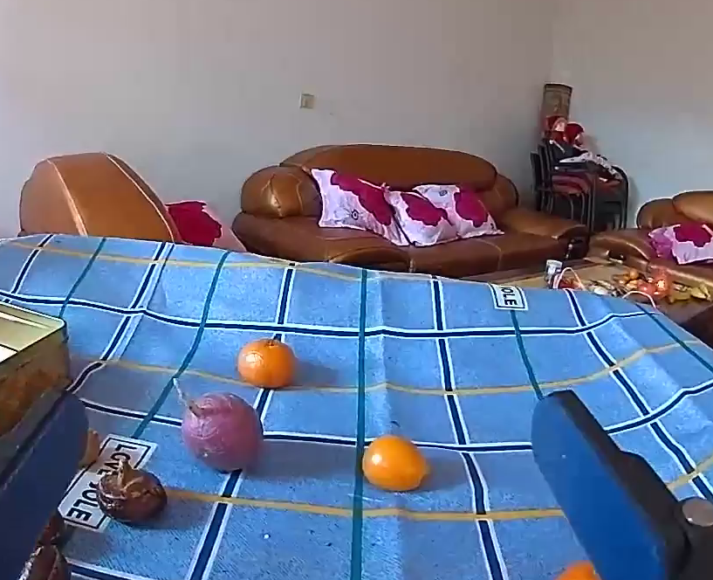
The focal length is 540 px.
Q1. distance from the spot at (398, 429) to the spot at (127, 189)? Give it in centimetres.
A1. My estimate is 133.7 centimetres.

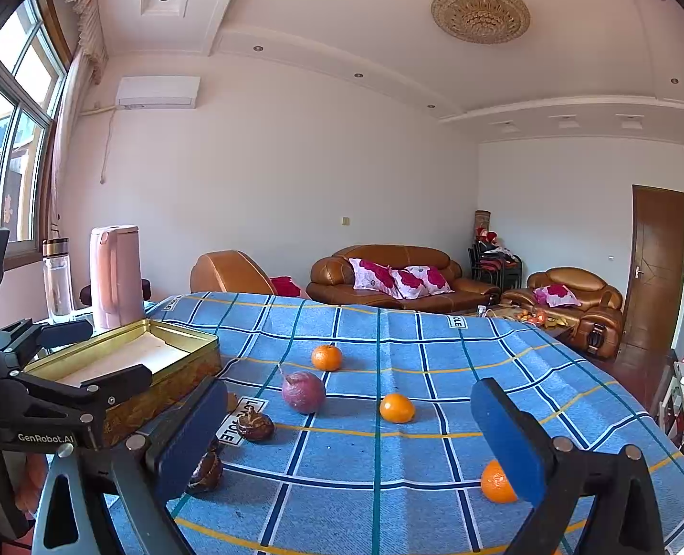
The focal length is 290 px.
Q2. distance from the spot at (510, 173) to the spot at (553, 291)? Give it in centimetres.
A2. My estimate is 213.4 centimetres.

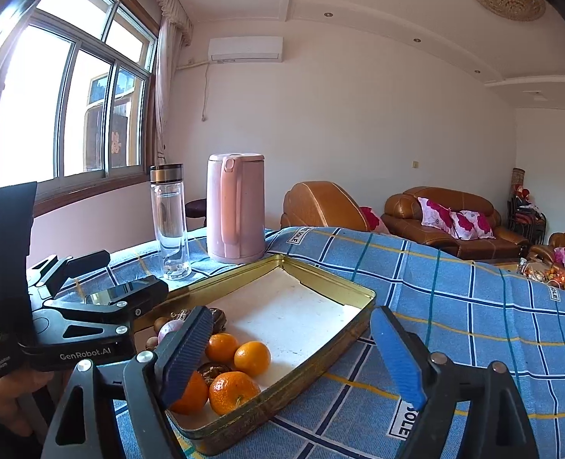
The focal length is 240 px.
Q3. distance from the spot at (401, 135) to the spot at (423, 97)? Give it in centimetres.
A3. My estimate is 71.0 centimetres.

